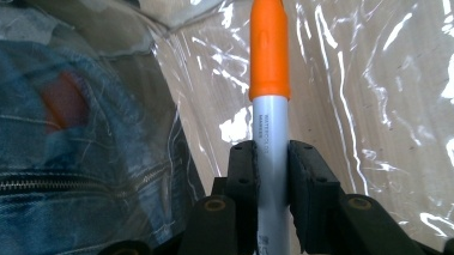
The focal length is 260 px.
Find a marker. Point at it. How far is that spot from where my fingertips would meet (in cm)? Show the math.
Where the fingertips would meet: at (269, 158), depth ≈ 11.2 cm
Marker: at (268, 86), depth ≈ 11.5 cm
Forward = object depth − fingertip depth = 11.5 − 11.2 = 0.3 cm
Right of the fingertips ≈ 0.0 cm
Down from the fingertips ≈ -3.2 cm
Straight-line distance = √(forward² + right² + down²) = √(0.3² + 0.0² + (-3.2)²) = 3.2 cm
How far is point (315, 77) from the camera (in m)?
0.184
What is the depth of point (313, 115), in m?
0.188
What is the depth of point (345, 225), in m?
0.067
